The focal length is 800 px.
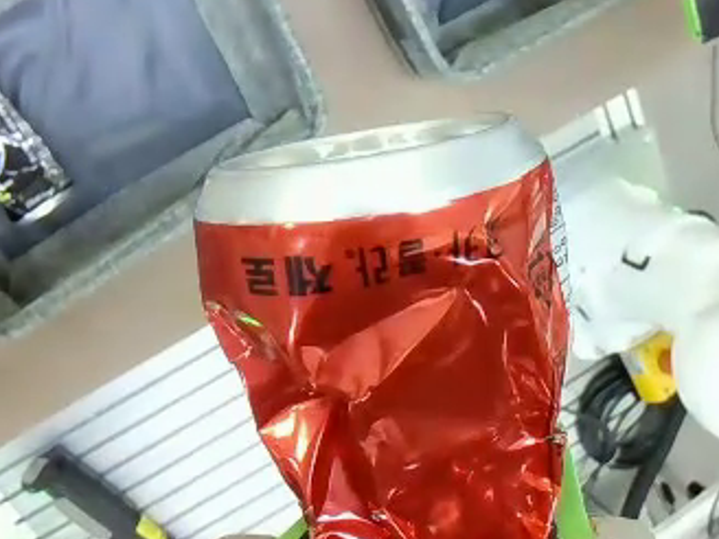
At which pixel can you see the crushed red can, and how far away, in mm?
(404,413), 103 mm

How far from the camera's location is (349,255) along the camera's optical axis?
0.323 feet

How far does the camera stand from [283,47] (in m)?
0.514

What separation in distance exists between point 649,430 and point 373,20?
25.29 inches

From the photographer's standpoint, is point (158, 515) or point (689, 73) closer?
point (158, 515)

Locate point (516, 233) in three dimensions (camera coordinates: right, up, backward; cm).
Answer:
(2.0, 0.5, -10.1)

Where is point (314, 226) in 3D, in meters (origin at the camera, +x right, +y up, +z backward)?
(-0.006, 0.005, -0.099)

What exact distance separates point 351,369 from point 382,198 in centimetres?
2.3

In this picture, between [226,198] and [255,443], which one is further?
[255,443]

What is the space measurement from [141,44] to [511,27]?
274 mm

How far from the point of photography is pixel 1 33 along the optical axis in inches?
19.67

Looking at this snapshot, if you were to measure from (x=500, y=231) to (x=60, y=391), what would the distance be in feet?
1.856

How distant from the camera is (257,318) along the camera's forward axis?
0.106 metres

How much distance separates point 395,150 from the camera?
0.330ft

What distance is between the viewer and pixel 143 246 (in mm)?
510

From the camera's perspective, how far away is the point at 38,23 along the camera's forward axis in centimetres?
50.8

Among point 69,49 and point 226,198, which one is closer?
point 226,198

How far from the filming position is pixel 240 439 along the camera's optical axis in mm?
821
